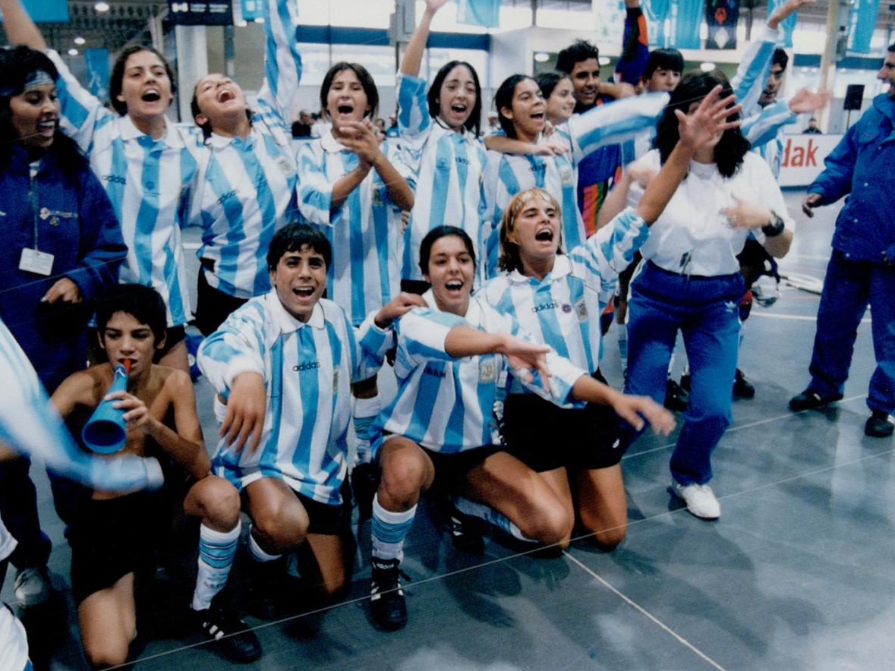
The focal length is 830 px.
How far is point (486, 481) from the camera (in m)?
2.92
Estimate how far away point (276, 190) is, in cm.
313.1
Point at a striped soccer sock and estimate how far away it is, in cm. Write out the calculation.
Location: (213, 564)
Opposite edges: (200, 609), (237, 522)
Size in pixels = sqrt((237 - 200)^2 + (609 - 522)^2) = 95 px
True size: about 27.7 cm
Depth = focal length * true size / size in pixels = 830 * 27.7 / 95 = 242.0 cm
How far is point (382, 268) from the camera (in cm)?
343.2
